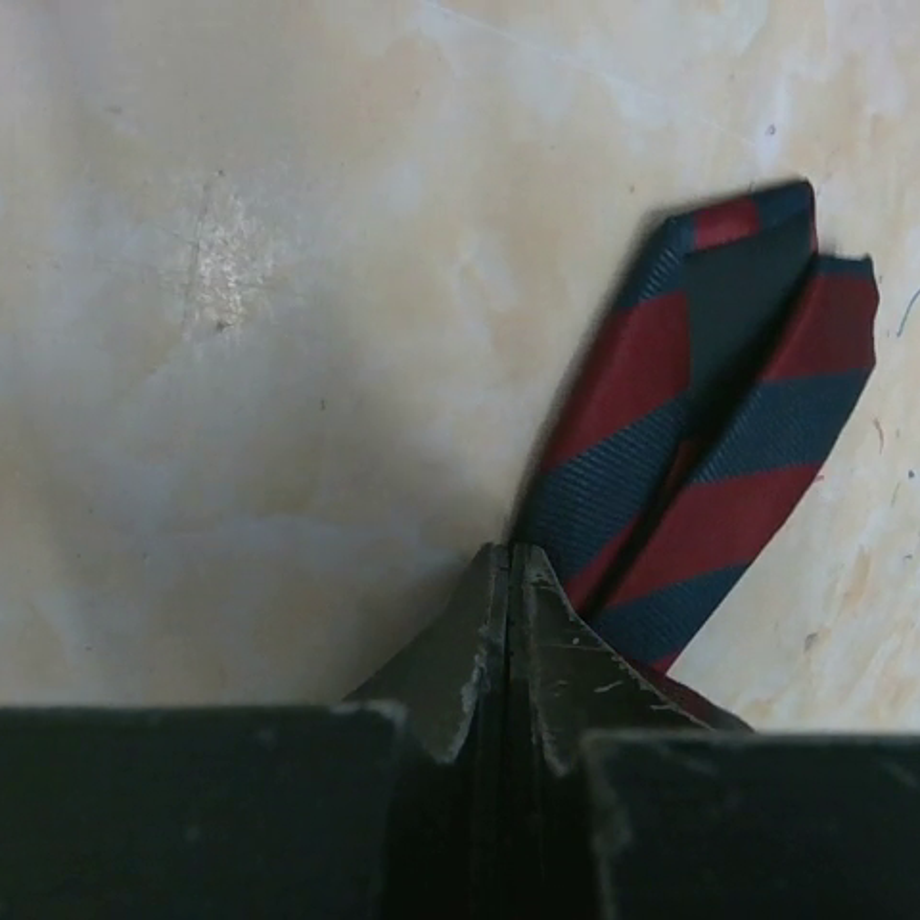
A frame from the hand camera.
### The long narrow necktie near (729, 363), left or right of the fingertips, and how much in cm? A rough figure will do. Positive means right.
5

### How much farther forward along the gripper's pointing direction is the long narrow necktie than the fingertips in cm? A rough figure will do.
5

